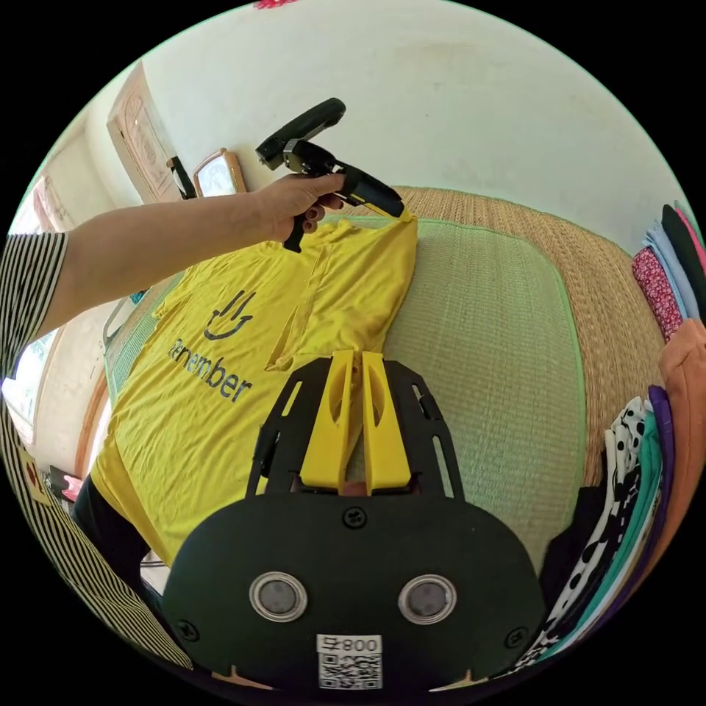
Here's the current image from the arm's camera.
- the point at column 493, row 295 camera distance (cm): 25.5
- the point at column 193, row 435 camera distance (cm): 23.5
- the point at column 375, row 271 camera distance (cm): 30.4
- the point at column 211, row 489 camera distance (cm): 18.9
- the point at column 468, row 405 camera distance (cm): 19.2
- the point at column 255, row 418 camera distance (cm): 23.3
